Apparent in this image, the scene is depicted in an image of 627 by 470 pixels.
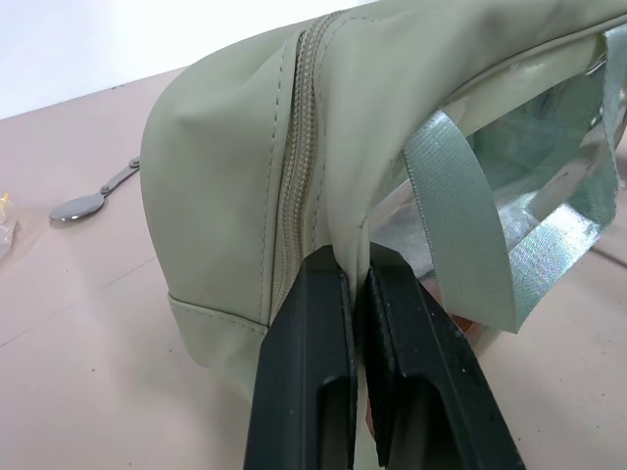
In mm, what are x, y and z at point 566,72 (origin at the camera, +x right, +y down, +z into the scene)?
(78, -50, 119)

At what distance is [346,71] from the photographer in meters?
0.09

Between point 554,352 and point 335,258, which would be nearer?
point 335,258

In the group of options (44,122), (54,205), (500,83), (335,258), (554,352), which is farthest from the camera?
(44,122)

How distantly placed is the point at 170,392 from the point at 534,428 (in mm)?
170

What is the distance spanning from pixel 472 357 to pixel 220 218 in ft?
0.26

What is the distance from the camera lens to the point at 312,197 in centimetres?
9.7

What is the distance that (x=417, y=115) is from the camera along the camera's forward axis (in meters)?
0.08

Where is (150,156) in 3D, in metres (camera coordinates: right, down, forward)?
(-0.051, -0.025, 0.120)

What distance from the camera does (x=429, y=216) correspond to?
9.3cm

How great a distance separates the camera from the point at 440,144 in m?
0.09

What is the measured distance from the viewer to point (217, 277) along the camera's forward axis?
0.13 m

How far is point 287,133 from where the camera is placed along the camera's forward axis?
9.4 centimetres

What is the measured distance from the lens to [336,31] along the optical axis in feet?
0.30

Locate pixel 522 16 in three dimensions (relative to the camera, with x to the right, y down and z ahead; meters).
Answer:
(0.050, -0.053, 0.093)

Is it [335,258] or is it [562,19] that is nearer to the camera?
[335,258]

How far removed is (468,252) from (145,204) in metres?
0.10

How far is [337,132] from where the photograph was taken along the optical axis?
83mm

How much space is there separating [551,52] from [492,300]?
0.236 feet

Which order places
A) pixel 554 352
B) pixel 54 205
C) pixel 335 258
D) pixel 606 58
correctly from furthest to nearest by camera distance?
pixel 54 205 → pixel 554 352 → pixel 606 58 → pixel 335 258

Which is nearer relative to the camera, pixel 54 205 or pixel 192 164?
pixel 192 164

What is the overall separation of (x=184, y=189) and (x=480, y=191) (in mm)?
82

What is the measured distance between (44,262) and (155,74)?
42.9 cm
